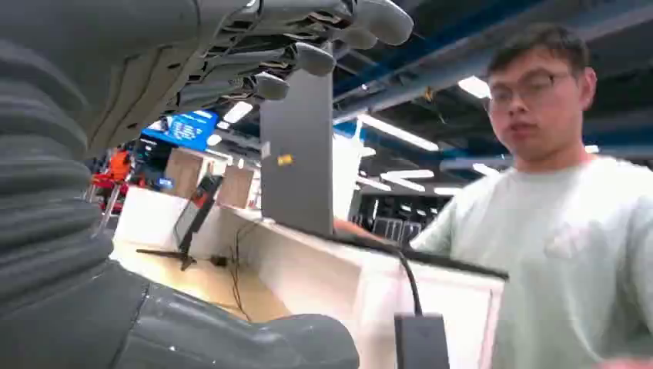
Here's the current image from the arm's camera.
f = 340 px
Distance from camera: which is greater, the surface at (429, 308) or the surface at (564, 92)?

The surface at (564, 92).

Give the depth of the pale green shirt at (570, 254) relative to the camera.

524mm.

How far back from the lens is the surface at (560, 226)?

549mm.

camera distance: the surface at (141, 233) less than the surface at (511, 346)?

No.

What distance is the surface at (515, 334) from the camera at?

555mm.

